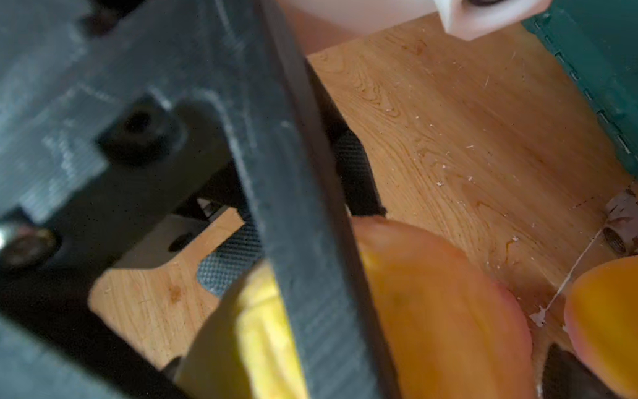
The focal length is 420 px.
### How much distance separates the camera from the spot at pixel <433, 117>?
34.3cm

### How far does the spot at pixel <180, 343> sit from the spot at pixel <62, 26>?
27.0cm

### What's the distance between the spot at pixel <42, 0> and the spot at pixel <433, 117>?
30.9cm

